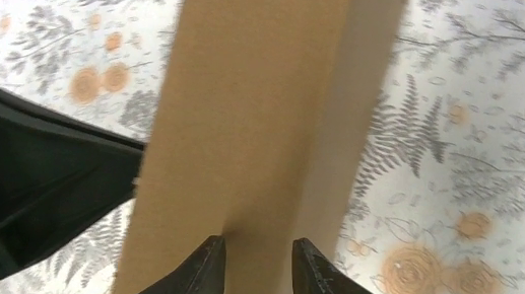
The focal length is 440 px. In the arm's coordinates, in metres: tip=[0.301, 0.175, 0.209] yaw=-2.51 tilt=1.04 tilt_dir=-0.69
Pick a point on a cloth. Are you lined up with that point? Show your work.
Cloth: pixel (517, 217)
Where the gripper would land if lowered vertically: (275, 247)
Offset right in the picture ≈ 0.103 m
Offset up in the picture ≈ 0.019 m
Picture right, in the arm's axes = (cos(yaw), sin(yaw)) = (cos(-2.51), sin(-2.51)) = (-0.807, -0.590)
Picture up, in the arm's axes = (-sin(yaw), cos(yaw)) = (0.590, -0.807)
Move = offset right * picture right + offset up * picture up = 0.103 * (-0.807, -0.590) + 0.019 * (0.590, -0.807) = (-0.072, -0.076) m
Goal = tip + move = (0.301, 0.175) + (-0.072, -0.076) = (0.229, 0.099) m
Distance to move = sqrt((-0.072)^2 + (-0.076)^2) = 0.105 m
Lined up (within 0.02 m)? 0.105 >= 0.02, so no
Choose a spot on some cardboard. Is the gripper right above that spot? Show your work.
Cardboard: pixel (289, 19)
Where the gripper would land if lowered vertically: (275, 247)
Offset right in the picture ≈ 0.013 m
Offset up in the picture ≈ 0.080 m
Picture right, in the arm's axes = (cos(yaw), sin(yaw)) = (cos(-2.51), sin(-2.51)) = (-0.807, -0.590)
Picture up, in the arm's axes = (-sin(yaw), cos(yaw)) = (0.590, -0.807)
Move = offset right * picture right + offset up * picture up = 0.013 * (-0.807, -0.590) + 0.080 * (0.590, -0.807) = (0.037, -0.072) m
Goal = tip + move = (0.301, 0.175) + (0.037, -0.072) = (0.338, 0.103) m
Distance to move = sqrt(0.037^2 + (-0.072)^2) = 0.081 m
Lined up (within 0.02 m)? 0.081 >= 0.02, so no
